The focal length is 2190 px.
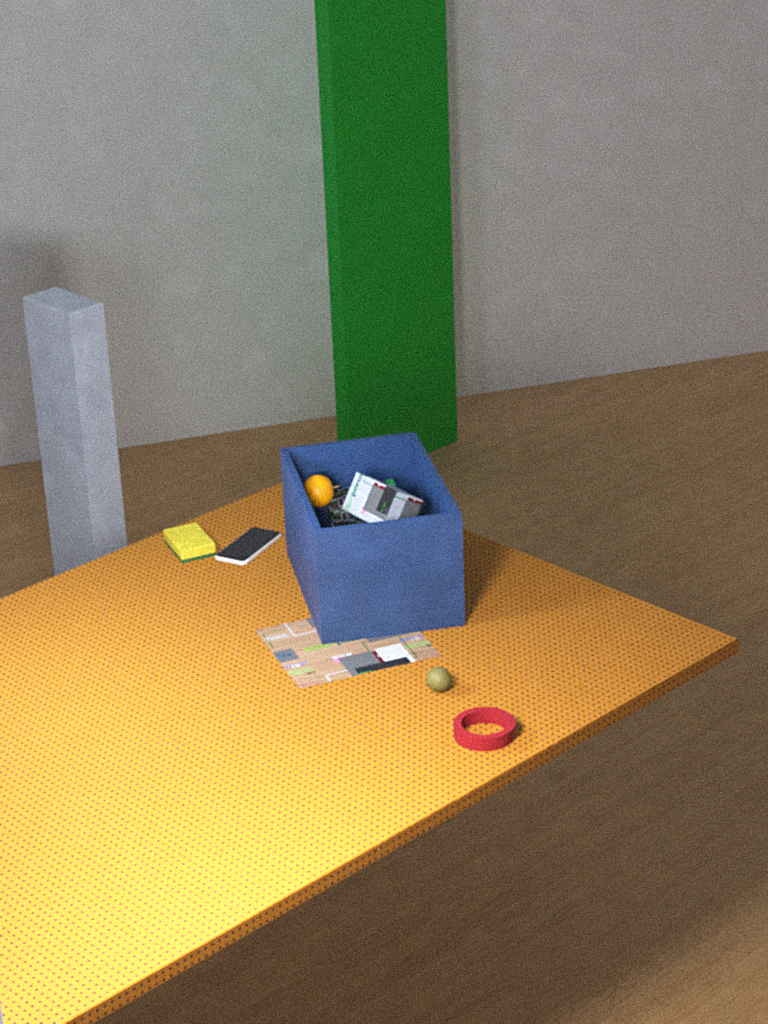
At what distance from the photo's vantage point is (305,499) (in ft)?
12.795

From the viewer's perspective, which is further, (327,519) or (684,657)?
(327,519)

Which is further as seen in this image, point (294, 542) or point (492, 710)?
point (294, 542)

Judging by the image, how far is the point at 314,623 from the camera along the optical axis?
12.904 ft

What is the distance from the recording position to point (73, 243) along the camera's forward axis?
247.65 inches

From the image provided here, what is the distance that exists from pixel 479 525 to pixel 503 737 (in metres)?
2.497

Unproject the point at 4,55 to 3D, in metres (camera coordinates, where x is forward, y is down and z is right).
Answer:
(6.021, -1.254, -1.043)

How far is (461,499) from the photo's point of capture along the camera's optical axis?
6156 millimetres

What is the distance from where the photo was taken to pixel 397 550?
3823 mm

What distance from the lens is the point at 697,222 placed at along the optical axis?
269.39 inches

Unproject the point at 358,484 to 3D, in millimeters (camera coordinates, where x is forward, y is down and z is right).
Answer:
(3979, -50, -46)

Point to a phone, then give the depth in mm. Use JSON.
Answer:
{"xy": [248, 546], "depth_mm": 4223}

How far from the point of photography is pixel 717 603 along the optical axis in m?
5.530

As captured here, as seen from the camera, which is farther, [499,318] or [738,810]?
[499,318]

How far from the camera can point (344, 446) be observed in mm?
4126

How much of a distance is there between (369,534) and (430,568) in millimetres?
133

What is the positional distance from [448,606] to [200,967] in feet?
3.050

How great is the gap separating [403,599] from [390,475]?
1.244 ft

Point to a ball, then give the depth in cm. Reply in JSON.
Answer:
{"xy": [438, 679], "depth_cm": 367.7}
